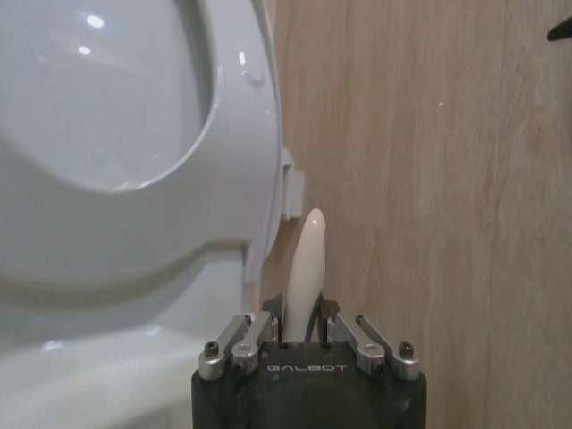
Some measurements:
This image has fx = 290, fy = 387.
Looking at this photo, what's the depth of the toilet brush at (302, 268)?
7.5in
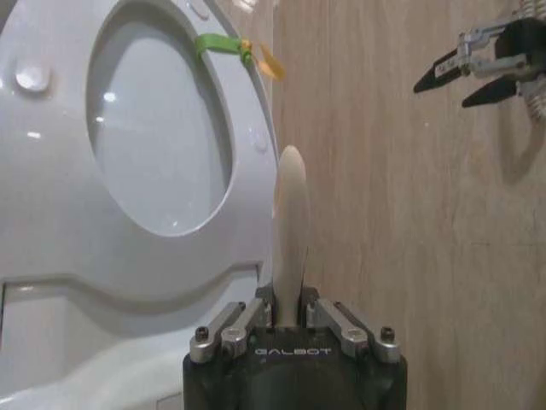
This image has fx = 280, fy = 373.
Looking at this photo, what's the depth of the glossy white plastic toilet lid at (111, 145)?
16.3in
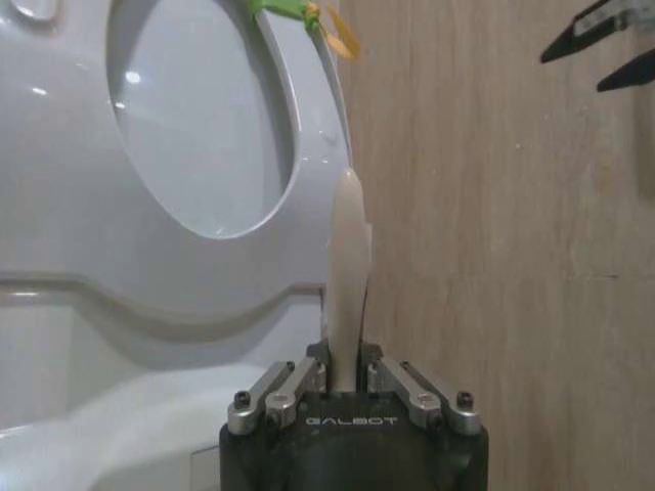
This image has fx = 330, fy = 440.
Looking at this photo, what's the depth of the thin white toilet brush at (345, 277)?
6.7in
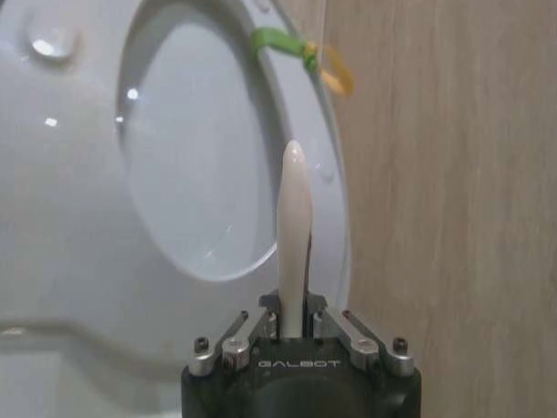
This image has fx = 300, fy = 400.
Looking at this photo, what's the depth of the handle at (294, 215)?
6.7in
